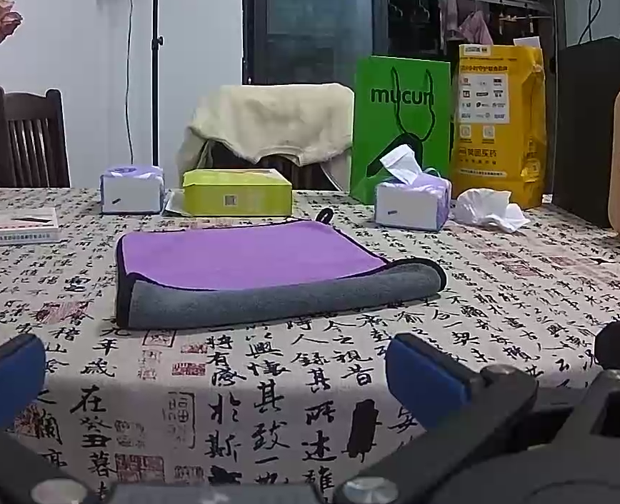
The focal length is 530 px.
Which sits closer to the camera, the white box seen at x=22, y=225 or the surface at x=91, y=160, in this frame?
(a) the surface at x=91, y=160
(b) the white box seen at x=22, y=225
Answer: (b) the white box seen at x=22, y=225
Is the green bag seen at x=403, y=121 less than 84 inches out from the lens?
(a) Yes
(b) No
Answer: (a) Yes
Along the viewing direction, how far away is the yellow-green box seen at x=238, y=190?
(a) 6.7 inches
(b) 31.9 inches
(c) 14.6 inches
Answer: (b) 31.9 inches
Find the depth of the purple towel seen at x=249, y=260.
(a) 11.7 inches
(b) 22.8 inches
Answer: (b) 22.8 inches
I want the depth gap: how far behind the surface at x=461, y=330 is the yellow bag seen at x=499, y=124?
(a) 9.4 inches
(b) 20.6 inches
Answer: (b) 20.6 inches
